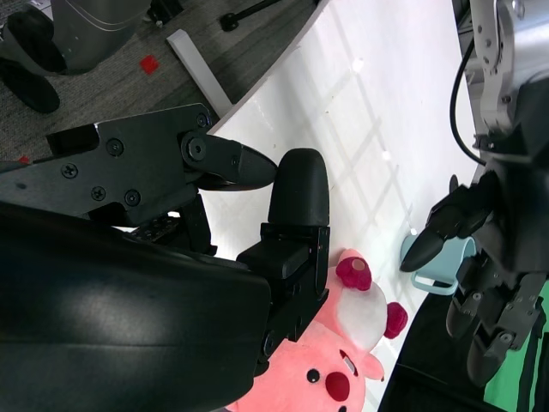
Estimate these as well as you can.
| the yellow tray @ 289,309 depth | yellow tray not visible |
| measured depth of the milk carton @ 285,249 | no milk carton in view |
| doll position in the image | 334,360 |
